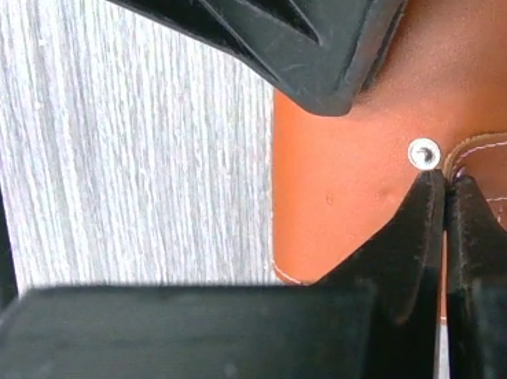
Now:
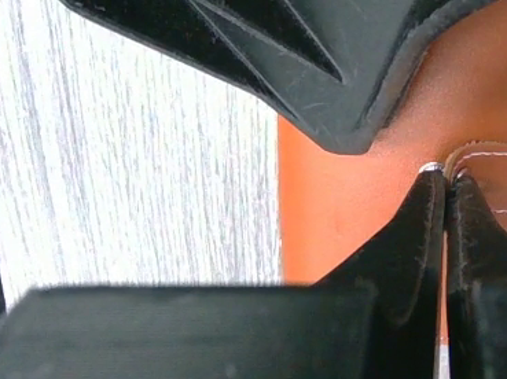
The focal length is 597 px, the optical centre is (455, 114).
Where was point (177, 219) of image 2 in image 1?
[185, 209]
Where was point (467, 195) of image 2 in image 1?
on the gripper
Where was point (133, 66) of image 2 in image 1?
[144, 59]
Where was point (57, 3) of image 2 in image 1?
out of view
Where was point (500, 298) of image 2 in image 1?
on the gripper
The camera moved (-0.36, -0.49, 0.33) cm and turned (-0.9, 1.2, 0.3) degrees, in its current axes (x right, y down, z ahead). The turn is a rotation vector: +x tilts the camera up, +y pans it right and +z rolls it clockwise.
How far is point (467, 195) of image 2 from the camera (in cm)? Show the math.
Same point in image 1: it moves with the camera, so can't triangulate
Depth ≈ 12.3 cm
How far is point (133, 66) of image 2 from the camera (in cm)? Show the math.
Same point in image 1: (144, 59)
Lens distortion: small
Corrected for the turn = (144, 59) rotated by (0.9, -1.2, -0.3) degrees = (127, 51)
Disparity in y = 51 − 66 = -15 px
Pixels from centre = 51 − 114 = -63 px
Depth = (focal length × move down − pixels from centre × move ahead) ÷ disparity = (597 × (-0.49) − (-63) × 0.33) ÷ (-15) = (-292.53 − (-20.79)) ÷ (-15) = -271.74 ÷ (-15) = 18.1 cm
